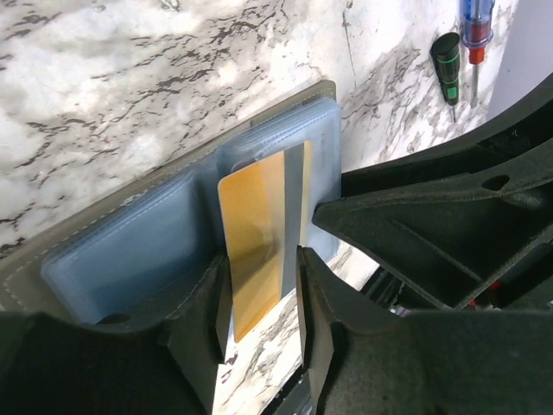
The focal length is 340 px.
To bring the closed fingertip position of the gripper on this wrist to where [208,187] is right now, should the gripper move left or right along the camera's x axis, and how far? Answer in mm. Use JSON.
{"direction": "left", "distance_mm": 20}

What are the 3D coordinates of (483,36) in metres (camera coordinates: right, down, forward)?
(0.178, -0.152, 0.292)

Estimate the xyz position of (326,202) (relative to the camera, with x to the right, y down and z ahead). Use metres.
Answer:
(0.023, -0.004, 0.170)

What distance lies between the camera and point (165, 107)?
111 millimetres

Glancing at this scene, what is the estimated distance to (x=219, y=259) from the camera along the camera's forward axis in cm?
12.3

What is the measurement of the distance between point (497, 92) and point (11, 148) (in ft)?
1.940

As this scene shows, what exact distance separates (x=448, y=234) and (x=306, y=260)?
7.1 cm

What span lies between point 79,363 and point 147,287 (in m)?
0.077

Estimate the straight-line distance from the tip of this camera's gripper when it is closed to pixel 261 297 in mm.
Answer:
29

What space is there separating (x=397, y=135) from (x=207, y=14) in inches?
7.91

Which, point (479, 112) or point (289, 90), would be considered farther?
point (479, 112)

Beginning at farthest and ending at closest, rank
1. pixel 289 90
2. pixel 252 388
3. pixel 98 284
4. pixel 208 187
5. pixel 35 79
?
pixel 252 388 → pixel 289 90 → pixel 208 187 → pixel 98 284 → pixel 35 79

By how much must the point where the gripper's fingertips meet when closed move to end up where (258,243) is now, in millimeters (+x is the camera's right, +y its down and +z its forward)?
(-2, -5, -3)

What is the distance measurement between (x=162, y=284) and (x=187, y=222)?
2.4cm

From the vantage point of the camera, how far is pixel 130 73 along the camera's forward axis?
0.099 metres

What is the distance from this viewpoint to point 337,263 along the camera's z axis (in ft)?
0.894

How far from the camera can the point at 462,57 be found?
328 mm

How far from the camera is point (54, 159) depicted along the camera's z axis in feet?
0.301

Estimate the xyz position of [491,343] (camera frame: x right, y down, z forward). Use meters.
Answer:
(0.020, 0.012, 0.031)

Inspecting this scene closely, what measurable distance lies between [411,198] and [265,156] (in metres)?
0.066

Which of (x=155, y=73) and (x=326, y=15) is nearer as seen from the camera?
(x=155, y=73)

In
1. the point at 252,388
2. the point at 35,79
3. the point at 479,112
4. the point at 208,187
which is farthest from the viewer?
the point at 479,112

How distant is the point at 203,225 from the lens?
0.130 m

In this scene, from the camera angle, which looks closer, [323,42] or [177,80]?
[177,80]

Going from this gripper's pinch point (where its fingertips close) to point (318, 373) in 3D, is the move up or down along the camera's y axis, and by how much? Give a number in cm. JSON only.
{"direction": "down", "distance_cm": 2.3}

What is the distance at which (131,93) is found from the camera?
101 millimetres

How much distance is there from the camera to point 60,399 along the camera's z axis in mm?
40
